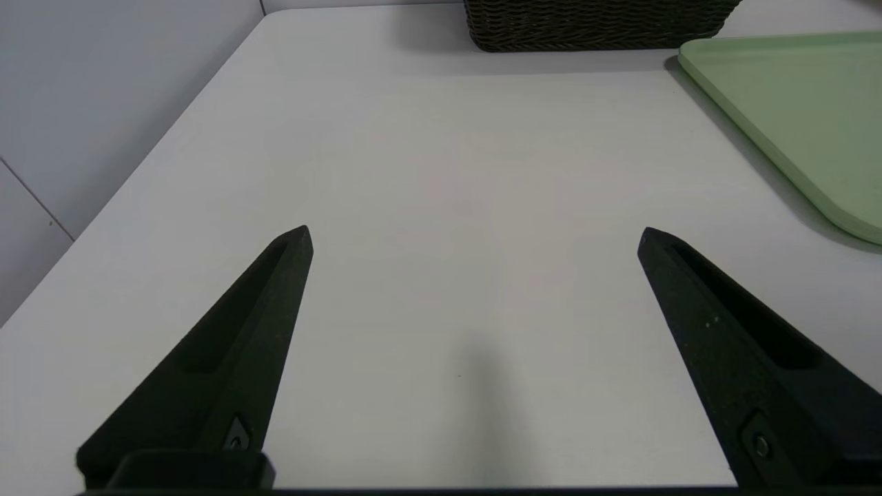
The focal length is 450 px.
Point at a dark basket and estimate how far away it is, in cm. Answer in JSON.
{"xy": [513, 25], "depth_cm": 40.9}
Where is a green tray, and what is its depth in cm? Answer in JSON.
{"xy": [794, 85], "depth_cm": 35.9}
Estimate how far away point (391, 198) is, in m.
0.28
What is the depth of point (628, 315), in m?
0.21
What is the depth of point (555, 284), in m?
0.23
